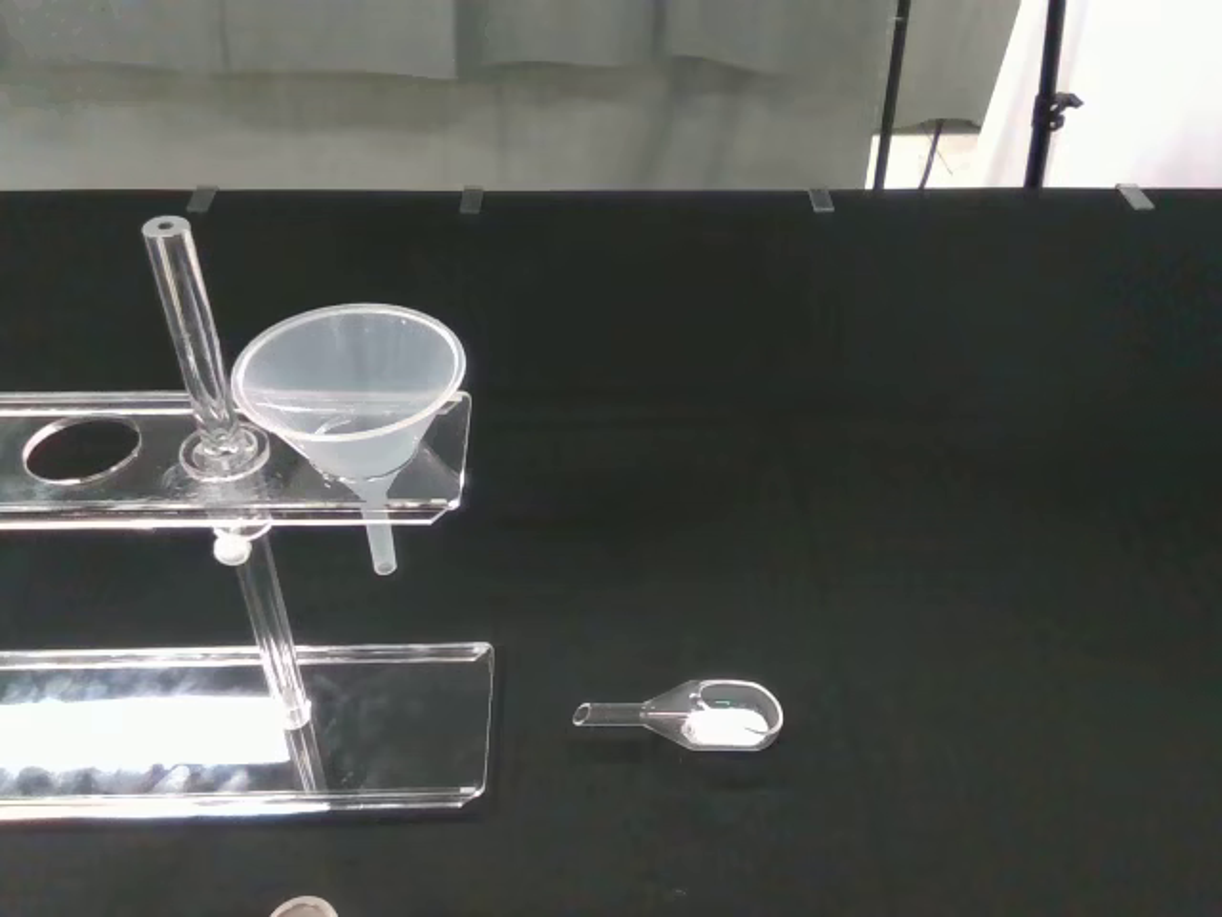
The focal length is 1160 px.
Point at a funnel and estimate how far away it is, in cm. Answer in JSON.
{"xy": [352, 390], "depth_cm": 49.8}
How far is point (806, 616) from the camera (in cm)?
66.2
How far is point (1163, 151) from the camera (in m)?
1.154
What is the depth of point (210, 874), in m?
0.534
